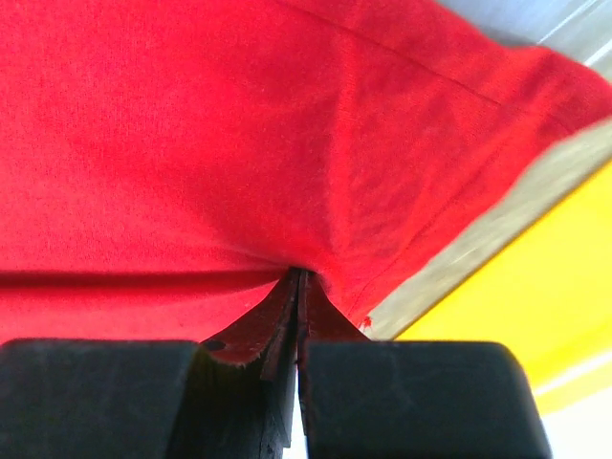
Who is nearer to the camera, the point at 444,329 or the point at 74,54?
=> point at 74,54
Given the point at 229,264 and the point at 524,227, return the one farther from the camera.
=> point at 524,227
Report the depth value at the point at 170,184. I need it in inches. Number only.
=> 3.9
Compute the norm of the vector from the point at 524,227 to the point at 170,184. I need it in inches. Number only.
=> 6.2
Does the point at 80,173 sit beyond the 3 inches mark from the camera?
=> yes
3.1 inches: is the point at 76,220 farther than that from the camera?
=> yes
